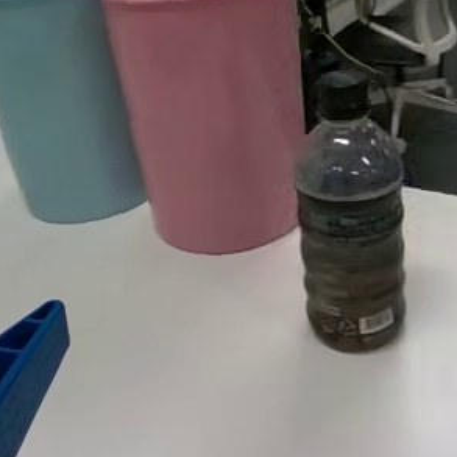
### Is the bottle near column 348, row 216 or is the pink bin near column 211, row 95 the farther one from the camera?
pink bin

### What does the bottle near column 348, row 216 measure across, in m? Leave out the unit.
0.065

